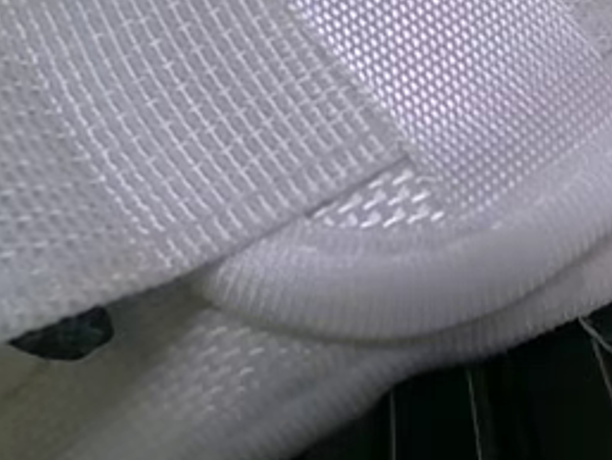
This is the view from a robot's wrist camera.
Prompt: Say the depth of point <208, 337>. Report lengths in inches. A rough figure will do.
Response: 3

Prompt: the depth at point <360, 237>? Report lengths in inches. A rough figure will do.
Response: 3

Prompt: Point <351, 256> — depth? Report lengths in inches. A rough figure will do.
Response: 3

